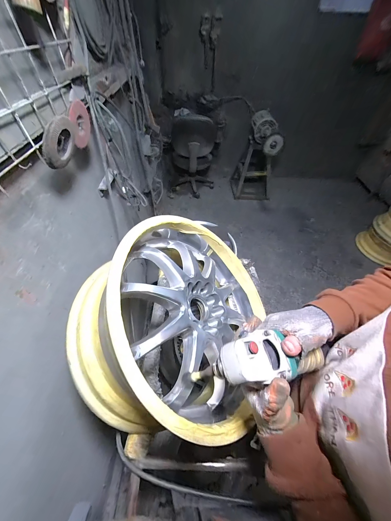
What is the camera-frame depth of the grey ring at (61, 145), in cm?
38.1
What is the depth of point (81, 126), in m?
0.456
